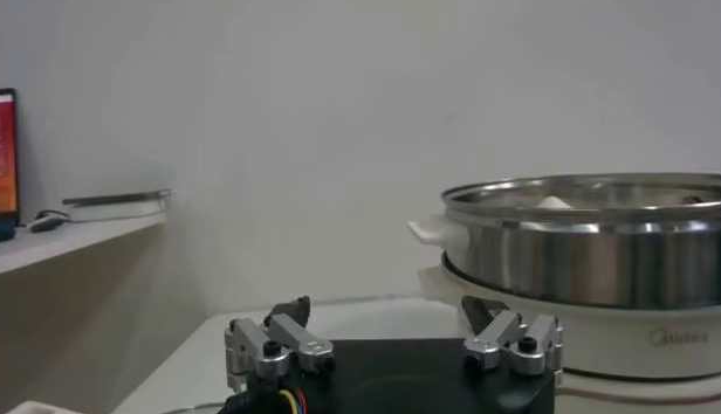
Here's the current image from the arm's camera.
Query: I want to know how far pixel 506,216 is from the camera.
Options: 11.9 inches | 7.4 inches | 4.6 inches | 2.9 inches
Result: 11.9 inches
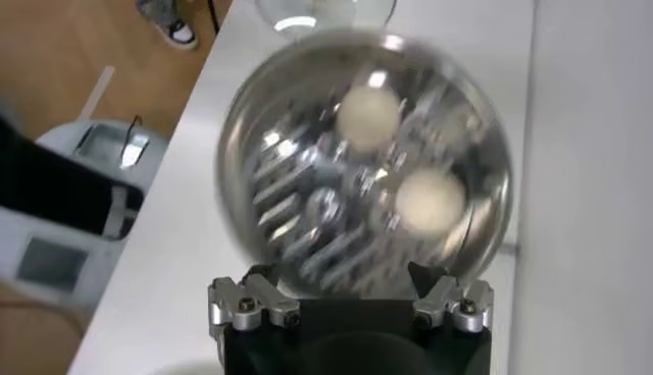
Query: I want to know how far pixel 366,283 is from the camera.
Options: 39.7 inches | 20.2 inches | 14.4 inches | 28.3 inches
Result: 14.4 inches
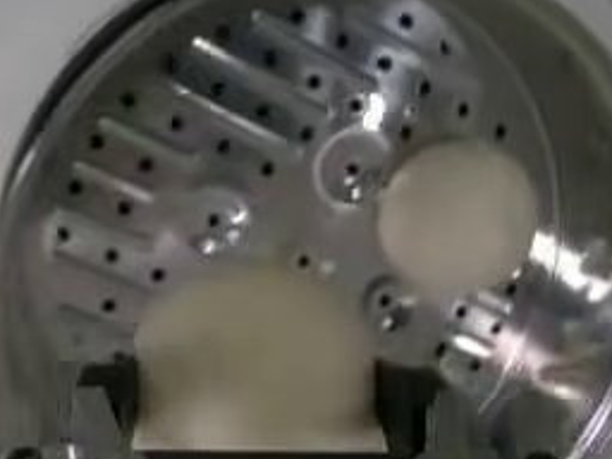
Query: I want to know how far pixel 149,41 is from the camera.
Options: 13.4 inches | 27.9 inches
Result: 13.4 inches
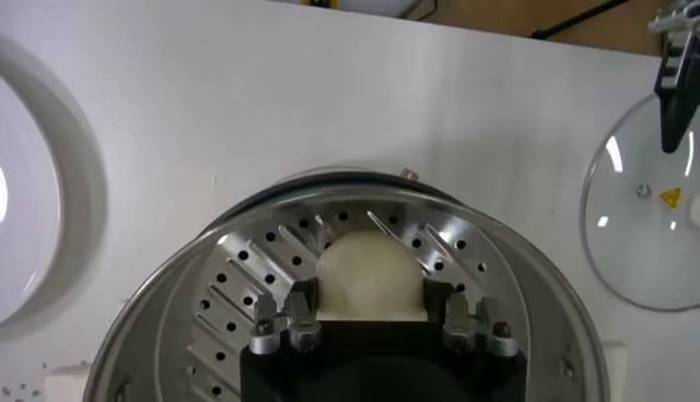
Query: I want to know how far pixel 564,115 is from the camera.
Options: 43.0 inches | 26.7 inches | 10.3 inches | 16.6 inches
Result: 16.6 inches
